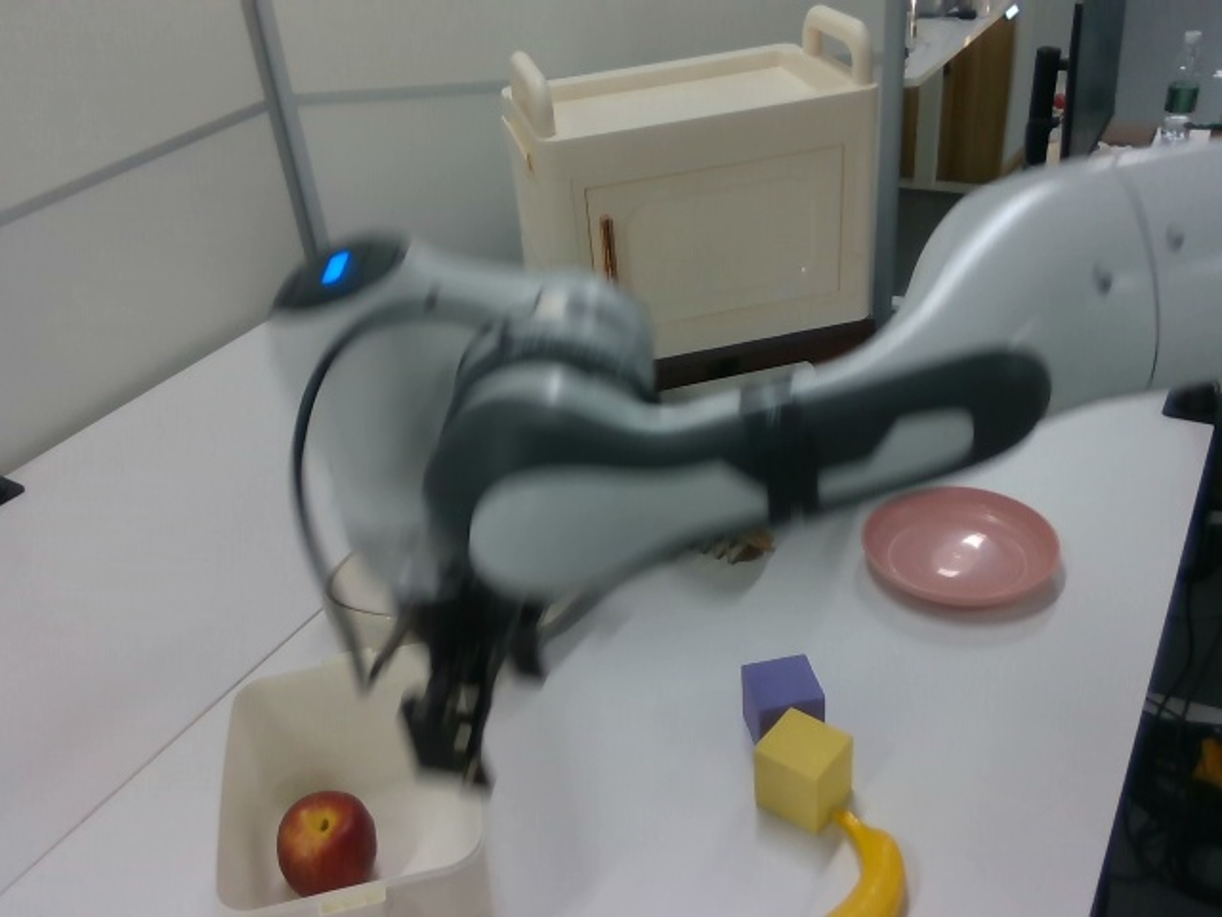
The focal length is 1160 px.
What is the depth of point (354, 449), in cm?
54.6
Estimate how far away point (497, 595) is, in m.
0.634
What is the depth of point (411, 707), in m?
0.638
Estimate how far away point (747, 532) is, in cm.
48.7
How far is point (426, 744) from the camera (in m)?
0.646
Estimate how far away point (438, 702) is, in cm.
64.5
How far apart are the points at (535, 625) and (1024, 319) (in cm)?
38.8
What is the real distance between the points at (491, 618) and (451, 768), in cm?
9.1
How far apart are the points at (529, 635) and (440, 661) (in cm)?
8.9
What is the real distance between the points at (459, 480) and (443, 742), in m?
0.230
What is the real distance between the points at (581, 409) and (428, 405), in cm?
10.5
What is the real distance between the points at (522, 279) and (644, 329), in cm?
6.1
